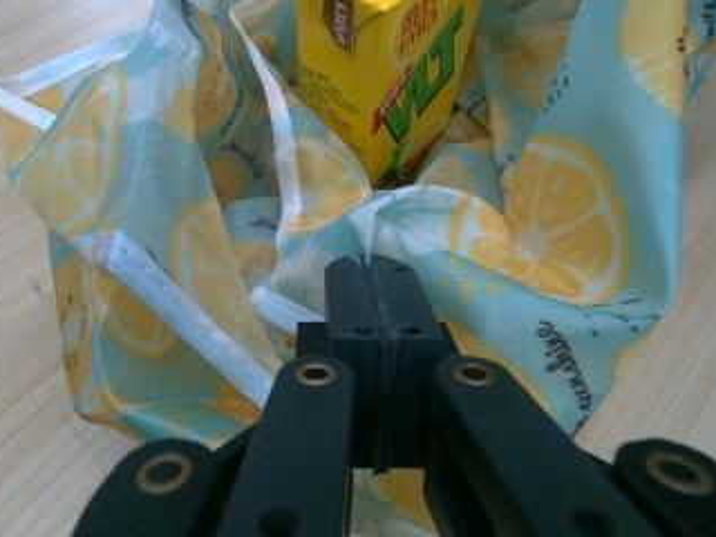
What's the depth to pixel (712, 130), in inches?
About 11.1 inches
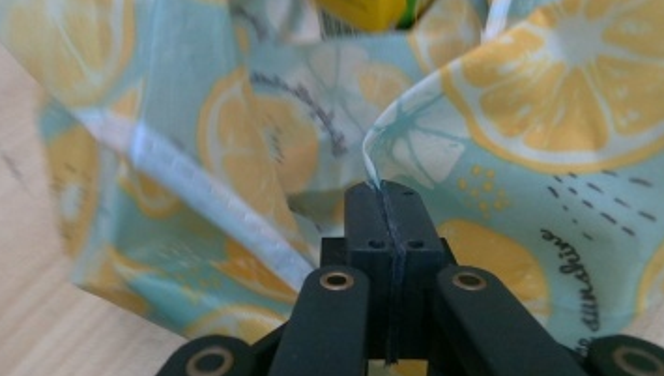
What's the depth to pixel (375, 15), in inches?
About 6.5 inches
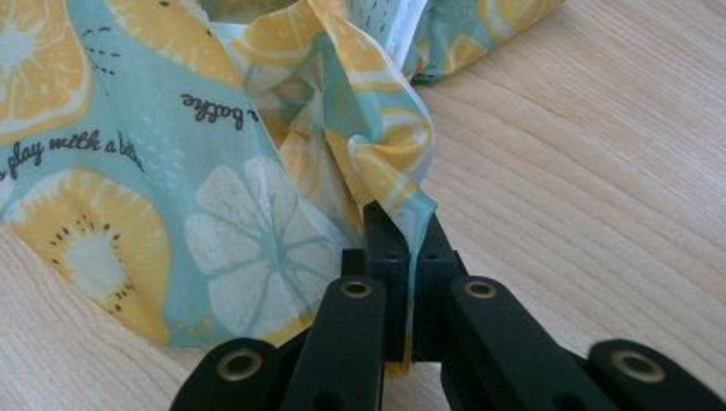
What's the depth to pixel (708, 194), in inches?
About 4.9 inches
